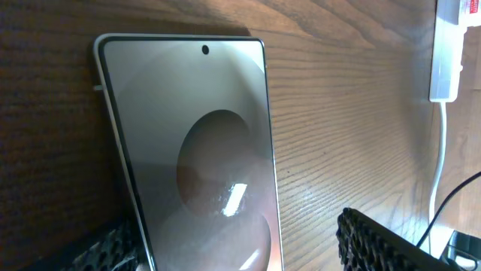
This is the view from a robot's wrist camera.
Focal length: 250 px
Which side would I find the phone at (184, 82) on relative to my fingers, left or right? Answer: Left.
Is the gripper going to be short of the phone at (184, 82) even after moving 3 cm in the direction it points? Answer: Nope.
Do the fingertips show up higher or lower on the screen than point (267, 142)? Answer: Lower.
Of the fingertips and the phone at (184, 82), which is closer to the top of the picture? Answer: The phone at (184, 82).
